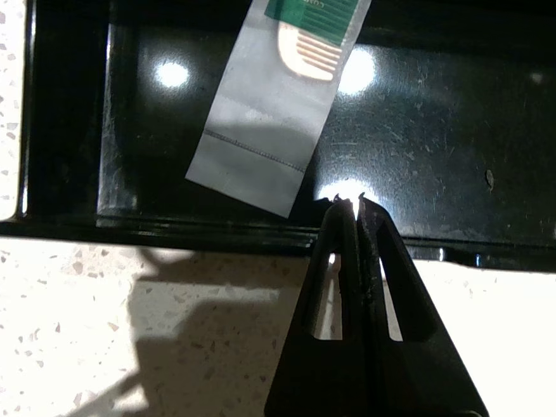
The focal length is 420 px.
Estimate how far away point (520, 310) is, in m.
0.172
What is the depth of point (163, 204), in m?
0.159
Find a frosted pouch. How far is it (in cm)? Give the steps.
Position in the image: (277, 91)
Edges: (224, 69), (329, 109)
Size in the image = sqrt((329 - 224)**2 + (109 - 69)**2) = 112 px
True size ~ 4.3 cm
Depth = focal length * true size / size in the image = 420 * 4.3 / 112 = 16.1 cm
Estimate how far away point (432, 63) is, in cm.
16.1
